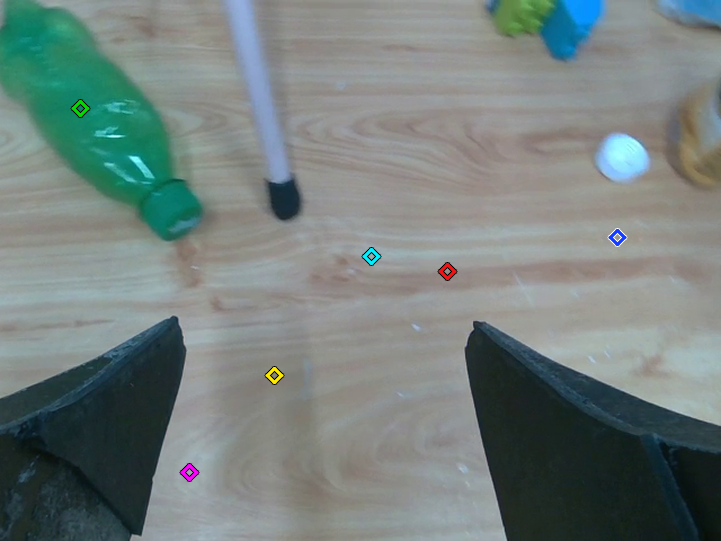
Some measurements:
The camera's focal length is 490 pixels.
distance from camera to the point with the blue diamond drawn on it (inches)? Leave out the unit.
12.9

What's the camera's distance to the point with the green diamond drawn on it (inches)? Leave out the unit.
9.5

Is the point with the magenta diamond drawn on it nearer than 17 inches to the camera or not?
Yep

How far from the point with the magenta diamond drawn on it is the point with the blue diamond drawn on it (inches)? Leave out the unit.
11.7

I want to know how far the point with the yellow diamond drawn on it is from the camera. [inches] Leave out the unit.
10.5

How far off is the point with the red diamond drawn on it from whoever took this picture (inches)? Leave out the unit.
11.9

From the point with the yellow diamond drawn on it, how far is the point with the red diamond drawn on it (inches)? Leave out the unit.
4.8

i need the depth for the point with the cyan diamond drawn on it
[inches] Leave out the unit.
11.8

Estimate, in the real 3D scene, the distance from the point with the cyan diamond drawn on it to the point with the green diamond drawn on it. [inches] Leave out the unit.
7.0

